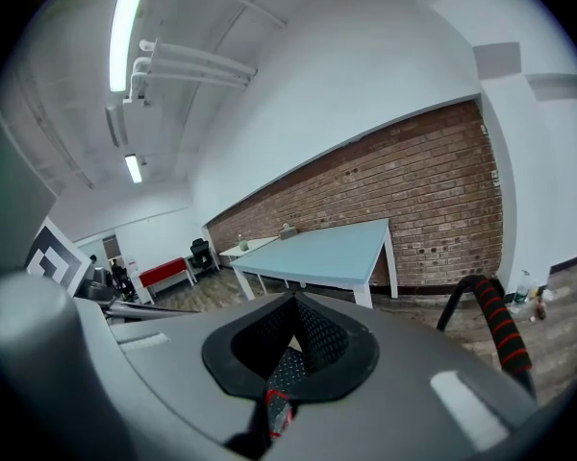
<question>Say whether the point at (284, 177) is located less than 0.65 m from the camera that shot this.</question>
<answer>no</answer>
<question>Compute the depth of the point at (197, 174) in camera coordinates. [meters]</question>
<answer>3.07</answer>
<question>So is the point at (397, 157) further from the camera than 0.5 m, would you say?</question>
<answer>yes</answer>
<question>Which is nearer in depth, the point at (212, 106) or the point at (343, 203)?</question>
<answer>point at (343, 203)</answer>
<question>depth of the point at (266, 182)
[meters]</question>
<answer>1.57</answer>
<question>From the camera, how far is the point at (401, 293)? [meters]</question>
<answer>1.04</answer>
